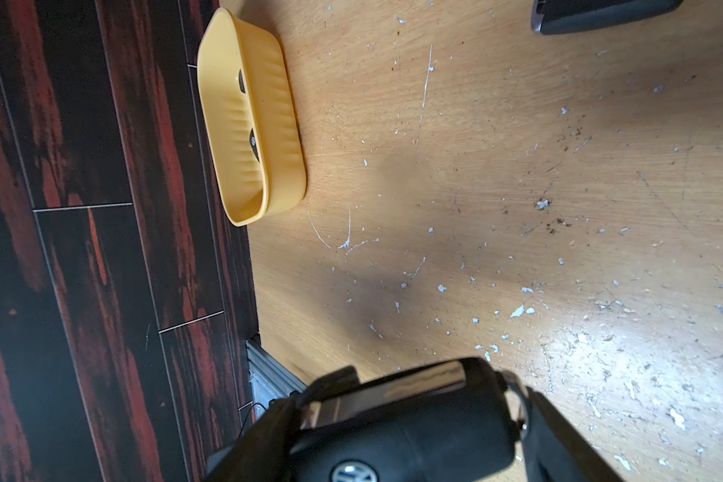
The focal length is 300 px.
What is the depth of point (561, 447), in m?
0.075
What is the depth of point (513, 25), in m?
0.209
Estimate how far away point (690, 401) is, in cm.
17.6
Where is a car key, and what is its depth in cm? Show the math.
Position in the image: (419, 432)
Opposite edges: (294, 474), (506, 403)
Apparent size = sqrt((506 - 294)^2 + (474 - 403)^2) = 224 px
True size ≈ 5.8 cm
Distance = focal length * true size / apparent size = 300 * 5.8 / 224 = 7.8 cm
